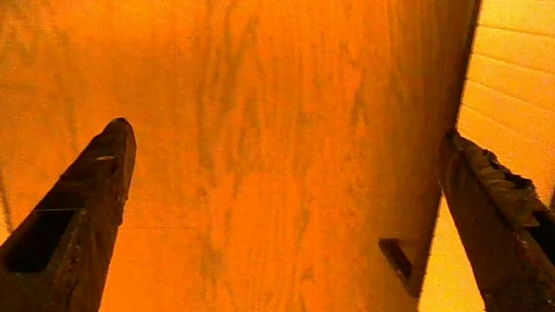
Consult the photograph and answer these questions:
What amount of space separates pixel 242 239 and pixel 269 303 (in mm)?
105

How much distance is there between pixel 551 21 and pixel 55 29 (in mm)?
403

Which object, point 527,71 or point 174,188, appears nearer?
point 527,71

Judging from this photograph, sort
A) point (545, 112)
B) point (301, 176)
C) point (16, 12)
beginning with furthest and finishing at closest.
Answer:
1. point (301, 176)
2. point (16, 12)
3. point (545, 112)

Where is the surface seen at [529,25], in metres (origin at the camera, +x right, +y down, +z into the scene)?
(0.159, -0.083, 0.295)

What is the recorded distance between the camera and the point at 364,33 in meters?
0.47

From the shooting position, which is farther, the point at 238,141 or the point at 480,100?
the point at 238,141

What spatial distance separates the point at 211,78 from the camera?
0.46 metres

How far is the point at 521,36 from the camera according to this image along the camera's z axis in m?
0.30

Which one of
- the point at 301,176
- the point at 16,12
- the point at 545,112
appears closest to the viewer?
the point at 545,112

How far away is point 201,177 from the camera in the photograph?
497mm

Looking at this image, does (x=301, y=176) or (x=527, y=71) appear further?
(x=301, y=176)

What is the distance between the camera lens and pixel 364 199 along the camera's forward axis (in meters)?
0.54

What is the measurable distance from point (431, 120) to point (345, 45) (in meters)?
0.14

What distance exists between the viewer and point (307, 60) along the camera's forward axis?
0.47m

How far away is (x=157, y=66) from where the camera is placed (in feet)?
1.46

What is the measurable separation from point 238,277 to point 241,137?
0.19 metres

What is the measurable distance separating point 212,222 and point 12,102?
0.820 feet

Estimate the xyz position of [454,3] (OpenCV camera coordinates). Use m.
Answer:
(0.182, -0.158, 0.475)

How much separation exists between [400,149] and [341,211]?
100mm

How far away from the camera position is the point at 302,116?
49.2cm

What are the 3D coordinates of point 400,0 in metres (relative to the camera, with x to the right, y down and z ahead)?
(0.124, -0.159, 0.466)

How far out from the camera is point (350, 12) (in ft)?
1.52
